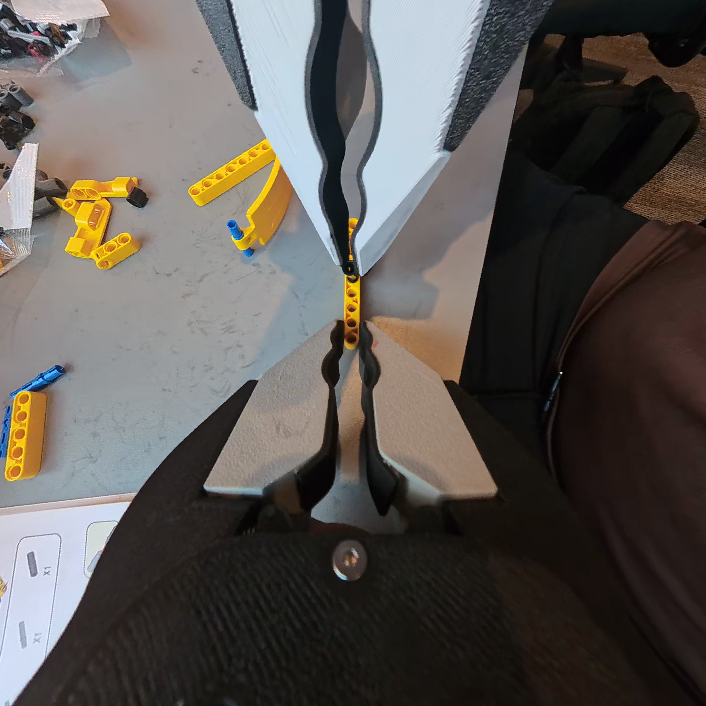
Question: what's the real distance point (x=676, y=236) to point (x=226, y=111)
Answer in a sentence.
Answer: The distance separating point (x=676, y=236) and point (x=226, y=111) is roughly 361 mm.

Question: Tell me the distance from the camera to point (x=337, y=39). Answer in a sentence.
Answer: Relative to the camera, point (x=337, y=39) sits at a depth of 81 mm.

Question: Checking: how far is point (x=52, y=66) from point (x=541, y=473)? Answer in a sentence.
Answer: Measured in 3D, the distance from point (x=52, y=66) to point (x=541, y=473) is 353 mm.

Question: Give me the depth of point (x=676, y=236). Answer in a sentence.
Answer: The camera sees point (x=676, y=236) at a depth of 248 mm.

Question: Quick one: point (x=226, y=111) or point (x=541, y=473), which is farther out from the camera? Answer in a sentence.
Answer: Measured from the camera, the farther of point (x=541, y=473) and point (x=226, y=111) is point (x=226, y=111).

